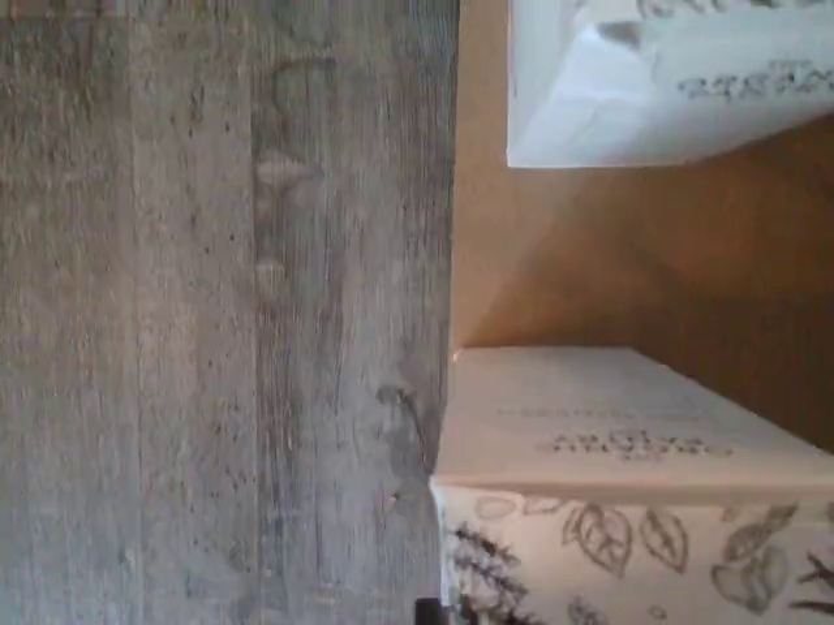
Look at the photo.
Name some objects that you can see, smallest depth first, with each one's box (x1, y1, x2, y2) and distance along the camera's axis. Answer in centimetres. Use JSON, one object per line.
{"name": "white patterned box", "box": [507, 0, 834, 168], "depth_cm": 13.0}
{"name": "brown cardboard box", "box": [451, 0, 834, 449], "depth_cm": 28.6}

